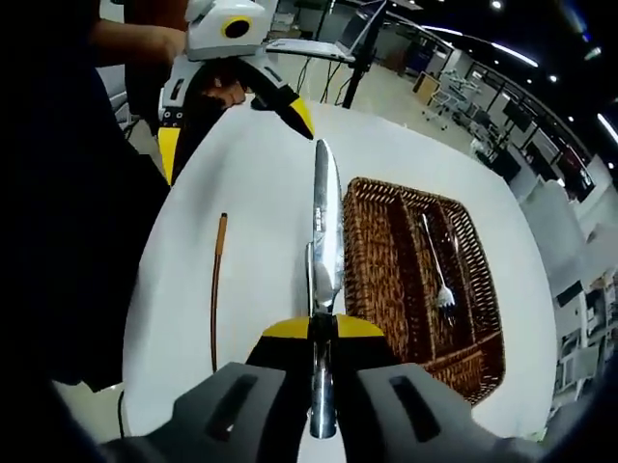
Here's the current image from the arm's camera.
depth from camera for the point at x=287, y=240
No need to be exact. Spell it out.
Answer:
twenty-six centimetres
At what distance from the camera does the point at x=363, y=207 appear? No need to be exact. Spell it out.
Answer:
thirty-two centimetres
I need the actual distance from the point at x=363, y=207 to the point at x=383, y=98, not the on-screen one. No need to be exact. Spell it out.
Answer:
three hundred fifty-four centimetres
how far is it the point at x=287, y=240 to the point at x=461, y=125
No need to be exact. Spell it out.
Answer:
five hundred twenty-eight centimetres
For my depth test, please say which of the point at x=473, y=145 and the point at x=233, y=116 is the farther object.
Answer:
the point at x=473, y=145
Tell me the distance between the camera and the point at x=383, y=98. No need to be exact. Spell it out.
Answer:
two hundred ninety-two centimetres
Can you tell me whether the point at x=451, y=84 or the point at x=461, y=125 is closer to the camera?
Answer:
the point at x=451, y=84
